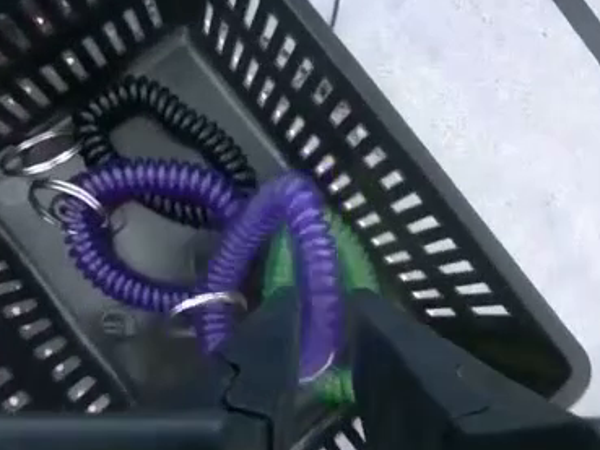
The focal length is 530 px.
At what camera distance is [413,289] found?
0.528 ft

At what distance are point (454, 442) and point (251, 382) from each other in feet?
0.083

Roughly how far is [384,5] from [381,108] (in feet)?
3.752

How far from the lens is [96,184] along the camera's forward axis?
14.1 cm

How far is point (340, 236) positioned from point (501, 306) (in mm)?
50

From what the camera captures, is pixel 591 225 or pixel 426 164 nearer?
pixel 426 164

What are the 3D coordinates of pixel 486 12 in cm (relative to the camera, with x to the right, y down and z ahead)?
(42.0, -48.0, 119.0)

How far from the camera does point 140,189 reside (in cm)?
14.4

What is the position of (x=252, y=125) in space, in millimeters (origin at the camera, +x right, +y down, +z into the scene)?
(-15, -31, 166)

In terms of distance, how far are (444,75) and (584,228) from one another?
18.04 inches

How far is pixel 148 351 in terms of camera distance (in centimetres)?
15.9

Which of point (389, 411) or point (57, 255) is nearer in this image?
point (389, 411)

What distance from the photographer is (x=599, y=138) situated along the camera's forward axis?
121.0cm

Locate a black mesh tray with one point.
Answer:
(449, 273)

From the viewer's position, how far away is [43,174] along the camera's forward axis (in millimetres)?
156

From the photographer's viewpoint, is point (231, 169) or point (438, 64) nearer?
point (231, 169)

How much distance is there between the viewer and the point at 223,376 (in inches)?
2.65

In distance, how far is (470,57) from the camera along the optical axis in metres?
1.174
